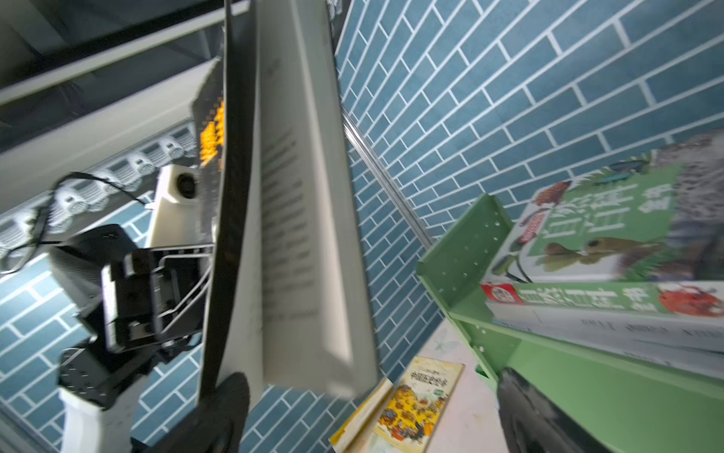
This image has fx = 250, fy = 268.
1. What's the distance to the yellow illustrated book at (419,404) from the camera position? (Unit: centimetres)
66.2 cm.
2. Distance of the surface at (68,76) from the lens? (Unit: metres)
1.446 m.
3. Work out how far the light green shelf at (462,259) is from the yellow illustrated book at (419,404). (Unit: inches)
17.8 in.
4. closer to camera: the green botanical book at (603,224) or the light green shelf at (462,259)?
The green botanical book.
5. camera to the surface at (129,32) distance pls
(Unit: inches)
59.8 in.
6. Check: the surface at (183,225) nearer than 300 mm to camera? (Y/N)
Y.
